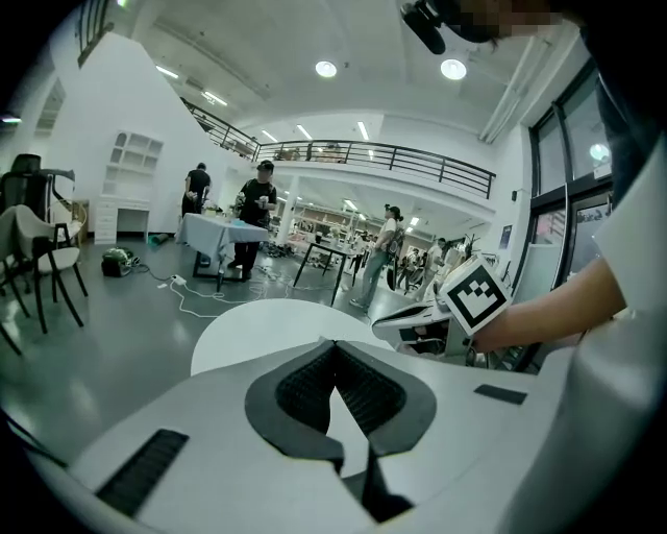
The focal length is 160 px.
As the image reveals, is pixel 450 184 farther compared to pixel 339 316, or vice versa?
pixel 450 184

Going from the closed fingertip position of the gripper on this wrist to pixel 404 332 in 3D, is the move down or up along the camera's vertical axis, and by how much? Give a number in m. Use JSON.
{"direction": "down", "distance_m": 0.048}

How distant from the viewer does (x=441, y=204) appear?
3.39 meters

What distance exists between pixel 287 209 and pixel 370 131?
5.06m

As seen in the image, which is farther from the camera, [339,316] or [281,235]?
[281,235]

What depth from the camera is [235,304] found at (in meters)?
1.50

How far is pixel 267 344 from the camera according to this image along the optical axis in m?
0.34

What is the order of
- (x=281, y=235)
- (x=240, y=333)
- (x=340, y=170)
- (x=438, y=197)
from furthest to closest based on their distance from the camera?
(x=281, y=235), (x=340, y=170), (x=438, y=197), (x=240, y=333)

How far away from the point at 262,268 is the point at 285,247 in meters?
1.96

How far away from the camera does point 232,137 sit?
15.223ft

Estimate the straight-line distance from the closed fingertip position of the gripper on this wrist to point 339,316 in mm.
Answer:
488

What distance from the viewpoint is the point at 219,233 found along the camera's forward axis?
126.2 cm

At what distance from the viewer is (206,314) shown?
3.858 ft

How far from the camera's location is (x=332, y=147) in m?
4.47

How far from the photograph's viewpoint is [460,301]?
5.96 inches

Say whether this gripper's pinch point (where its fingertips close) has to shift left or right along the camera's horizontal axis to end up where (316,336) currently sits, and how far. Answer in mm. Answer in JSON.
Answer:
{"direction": "left", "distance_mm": 57}

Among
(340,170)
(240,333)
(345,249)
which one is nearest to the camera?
(240,333)

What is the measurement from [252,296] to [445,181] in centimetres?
501.6

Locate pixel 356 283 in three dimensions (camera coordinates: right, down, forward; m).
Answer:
(0.604, 0.515, 3.864)

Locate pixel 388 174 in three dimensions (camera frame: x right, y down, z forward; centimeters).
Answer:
(143.8, -227.5, 365.8)

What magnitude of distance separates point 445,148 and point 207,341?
5.68 metres

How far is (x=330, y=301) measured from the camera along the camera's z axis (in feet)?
7.65

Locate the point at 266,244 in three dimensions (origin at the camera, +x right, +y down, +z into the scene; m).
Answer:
(-1.879, -0.508, 4.262)

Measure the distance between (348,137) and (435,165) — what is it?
15.753 feet

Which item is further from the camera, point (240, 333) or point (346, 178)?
point (346, 178)

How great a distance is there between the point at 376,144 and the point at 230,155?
4.89 metres

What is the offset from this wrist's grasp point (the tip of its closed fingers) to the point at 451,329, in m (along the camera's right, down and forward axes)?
(0.140, 0.030, 0.051)
